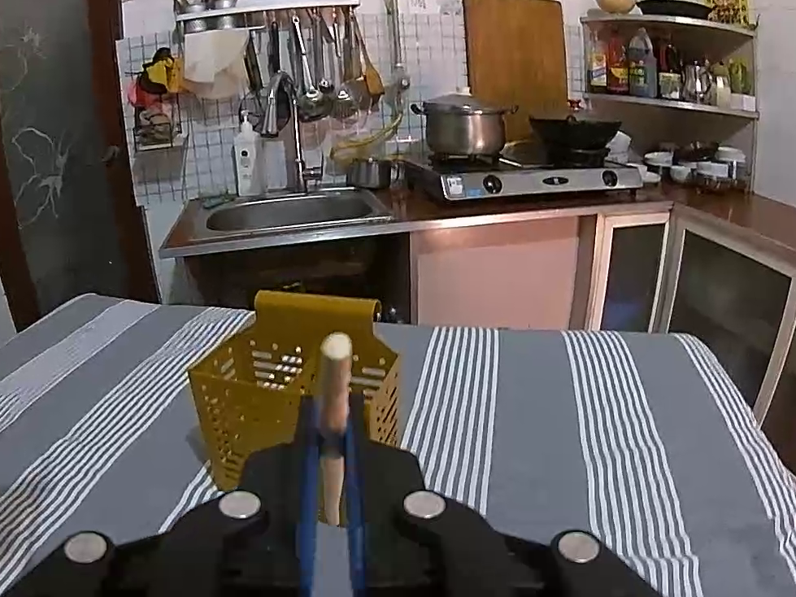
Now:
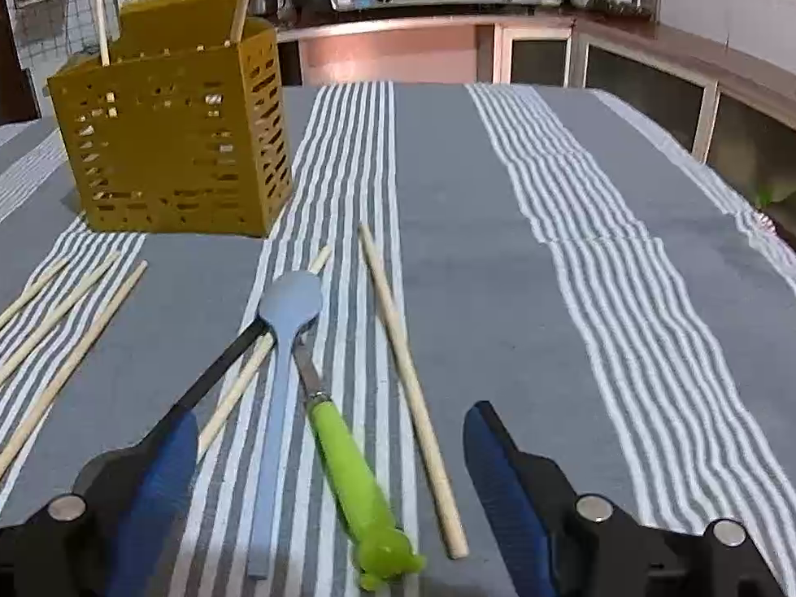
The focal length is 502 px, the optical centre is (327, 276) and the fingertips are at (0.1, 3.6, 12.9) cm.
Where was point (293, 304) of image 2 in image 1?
out of view
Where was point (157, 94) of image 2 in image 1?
[284, 408]
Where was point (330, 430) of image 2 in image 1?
out of view
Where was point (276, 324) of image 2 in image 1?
out of view
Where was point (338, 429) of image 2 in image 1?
out of view
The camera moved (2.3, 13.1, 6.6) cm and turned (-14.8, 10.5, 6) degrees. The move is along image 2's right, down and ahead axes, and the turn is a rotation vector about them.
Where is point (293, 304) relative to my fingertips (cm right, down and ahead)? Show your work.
In image 1: out of view, so can't triangulate
Estimated depth ≈ 25.1 cm
Right of the camera = (x - centre x) · depth / focal length = (293 - 327) · 25.1 / 502 = -1.7 cm
Down from the camera = (y - centre y) · depth / focal length = (304 - 276) · 25.1 / 502 = 1.4 cm
From the fingertips = (right, down, depth) - fingertips = (-1.7, 1.4, 25.1) - (0.1, 3.6, 12.9) = (-1.8, -2.2, 12.2) cm
Would closing now pinch that exact spot? no
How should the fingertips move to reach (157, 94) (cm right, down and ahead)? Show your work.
In image 1: (284, 408)
Lens distortion: too large to triangulate
Estimated depth ≈ 28.5 cm
Right of the camera ≈ -10.6 cm
Down from the camera ≈ -11.3 cm
From the fingertips = (right, down, depth) - fingertips = (-10.6, -11.3, 28.5) - (0.1, 3.6, 12.9) = (-10.7, -14.9, 15.6) cm
Would closing now pinch that exact spot? no
